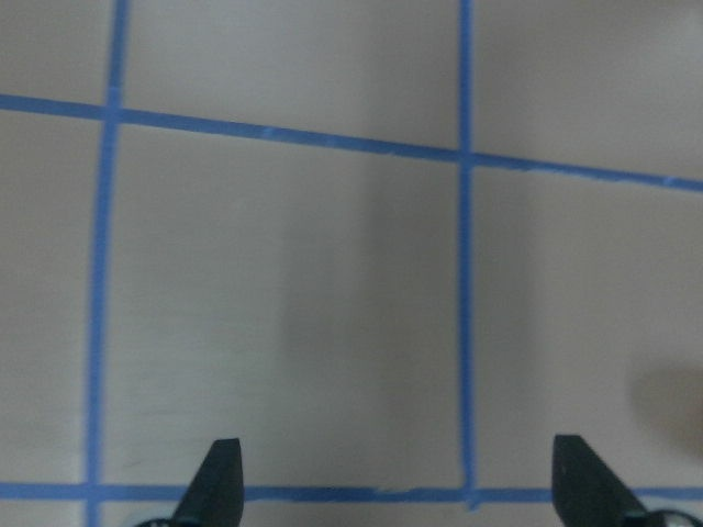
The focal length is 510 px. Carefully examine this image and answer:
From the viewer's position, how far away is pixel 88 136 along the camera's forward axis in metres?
0.326

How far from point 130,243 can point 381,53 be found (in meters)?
0.213

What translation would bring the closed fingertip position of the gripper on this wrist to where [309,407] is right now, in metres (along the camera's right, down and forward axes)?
(-0.042, 0.035, 0.170)

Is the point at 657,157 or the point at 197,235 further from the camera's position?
the point at 657,157

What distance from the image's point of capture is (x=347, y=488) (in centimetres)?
33.0

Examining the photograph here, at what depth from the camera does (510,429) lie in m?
0.347

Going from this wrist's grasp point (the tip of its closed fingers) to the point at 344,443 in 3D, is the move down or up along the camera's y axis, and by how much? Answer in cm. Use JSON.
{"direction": "down", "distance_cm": 5.8}

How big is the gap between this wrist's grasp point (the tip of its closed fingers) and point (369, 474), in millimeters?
189

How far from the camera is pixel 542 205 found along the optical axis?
364 millimetres

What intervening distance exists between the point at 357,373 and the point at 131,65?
25.1cm

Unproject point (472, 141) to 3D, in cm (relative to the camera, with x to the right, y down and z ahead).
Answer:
(8.4, -8.8, 36.1)

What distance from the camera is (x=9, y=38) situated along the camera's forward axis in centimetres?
32.4

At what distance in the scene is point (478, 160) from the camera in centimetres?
36.0

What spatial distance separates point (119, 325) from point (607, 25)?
0.409m

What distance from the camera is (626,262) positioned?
368 mm

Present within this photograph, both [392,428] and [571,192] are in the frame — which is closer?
[392,428]

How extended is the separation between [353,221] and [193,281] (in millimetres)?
111

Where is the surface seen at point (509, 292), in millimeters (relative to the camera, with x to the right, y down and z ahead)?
(108, 19, 355)

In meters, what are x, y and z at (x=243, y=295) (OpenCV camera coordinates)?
(-0.072, 0.020, 0.331)

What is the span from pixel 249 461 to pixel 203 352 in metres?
0.075

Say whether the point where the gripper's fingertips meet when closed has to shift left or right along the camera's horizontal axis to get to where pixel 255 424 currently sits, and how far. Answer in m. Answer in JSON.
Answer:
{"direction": "left", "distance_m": 0.076}

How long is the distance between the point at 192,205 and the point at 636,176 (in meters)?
0.318

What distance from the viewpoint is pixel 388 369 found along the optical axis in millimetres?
339

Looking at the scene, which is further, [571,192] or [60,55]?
[571,192]

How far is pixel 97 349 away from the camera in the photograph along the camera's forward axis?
31.6 centimetres
